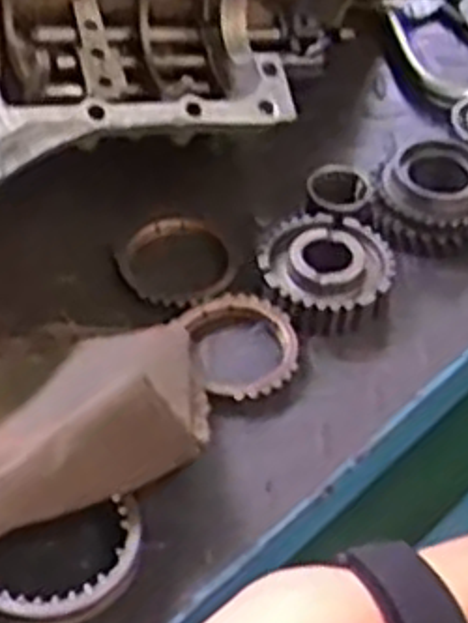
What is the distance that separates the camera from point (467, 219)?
2.018 ft

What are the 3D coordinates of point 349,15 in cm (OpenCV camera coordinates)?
(7.7, -19.8, 76.5)

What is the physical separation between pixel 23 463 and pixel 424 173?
0.297 meters

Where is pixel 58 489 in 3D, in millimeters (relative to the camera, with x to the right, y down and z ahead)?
(-73, 75, 456)

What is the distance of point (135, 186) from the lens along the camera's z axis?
2.182 ft

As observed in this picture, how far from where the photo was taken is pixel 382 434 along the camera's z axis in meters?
0.534

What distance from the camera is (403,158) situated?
2.073ft

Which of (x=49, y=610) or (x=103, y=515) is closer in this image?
(x=49, y=610)

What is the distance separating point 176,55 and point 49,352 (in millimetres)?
213

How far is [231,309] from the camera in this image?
1.892 ft

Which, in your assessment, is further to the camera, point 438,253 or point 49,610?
point 438,253

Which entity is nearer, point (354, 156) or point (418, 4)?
point (354, 156)

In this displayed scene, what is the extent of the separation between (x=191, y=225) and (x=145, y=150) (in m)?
0.085

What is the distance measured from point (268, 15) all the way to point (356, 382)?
260 millimetres

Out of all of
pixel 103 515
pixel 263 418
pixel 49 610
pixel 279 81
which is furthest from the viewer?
pixel 279 81

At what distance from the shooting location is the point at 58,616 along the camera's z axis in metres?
0.435

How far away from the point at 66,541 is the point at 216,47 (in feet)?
1.032

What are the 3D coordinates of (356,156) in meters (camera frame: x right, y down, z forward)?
(0.074, -0.094, 0.689)

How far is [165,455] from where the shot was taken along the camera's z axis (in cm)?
47.7

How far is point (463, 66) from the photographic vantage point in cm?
75.1

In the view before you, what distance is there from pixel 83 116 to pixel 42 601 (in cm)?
24.3

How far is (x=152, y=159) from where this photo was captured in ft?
2.213

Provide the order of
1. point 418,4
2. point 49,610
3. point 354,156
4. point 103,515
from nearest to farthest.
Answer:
point 49,610, point 103,515, point 354,156, point 418,4
